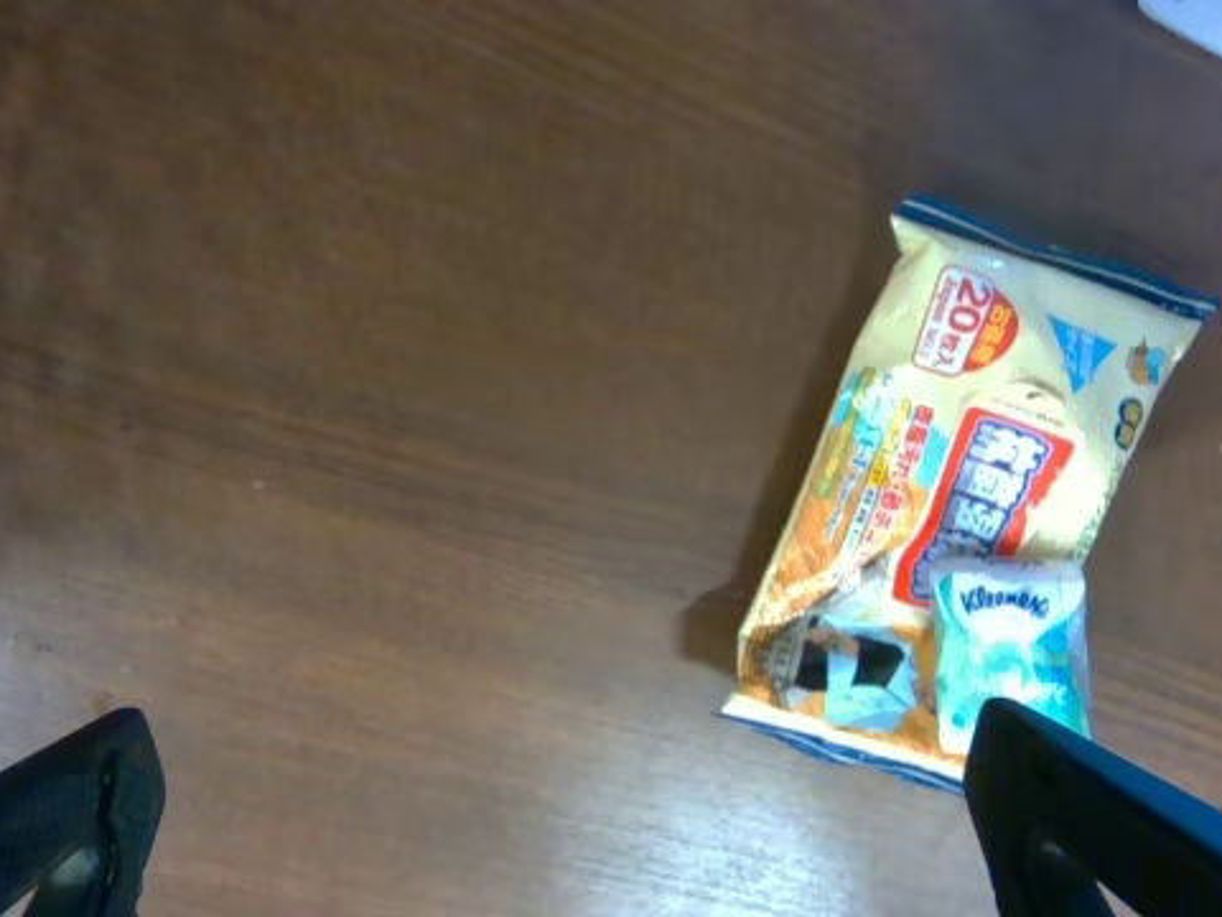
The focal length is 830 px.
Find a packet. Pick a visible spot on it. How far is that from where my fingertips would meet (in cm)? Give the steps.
Where the fingertips would meet: pixel (562, 753), depth ≈ 9.5 cm
Packet: pixel (1022, 342), depth ≈ 31.6 cm
Ahead = object depth − fingertip depth = 31.6 − 9.5 = 22.1 cm
Right of the fingertips ≈ 17.5 cm
Down from the fingertips ≈ -7.9 cm
Distance = √(ahead² + right² + down²) = √(22.1² + 17.5² + (-7.9)²) = 29.3 cm
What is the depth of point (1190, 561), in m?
0.380
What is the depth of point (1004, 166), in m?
0.336
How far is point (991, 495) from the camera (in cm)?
32.9
